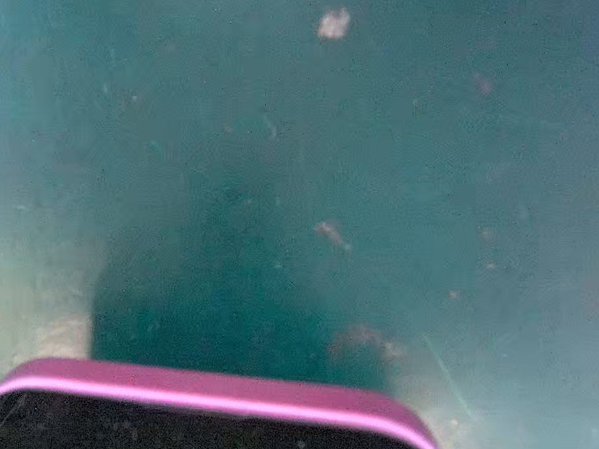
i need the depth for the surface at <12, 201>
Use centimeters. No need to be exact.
9
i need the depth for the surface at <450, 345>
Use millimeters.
103
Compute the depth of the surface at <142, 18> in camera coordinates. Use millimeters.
90
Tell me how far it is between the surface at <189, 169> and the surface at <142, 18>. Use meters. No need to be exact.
0.03
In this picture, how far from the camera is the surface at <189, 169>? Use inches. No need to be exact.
4
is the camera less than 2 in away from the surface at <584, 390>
nope
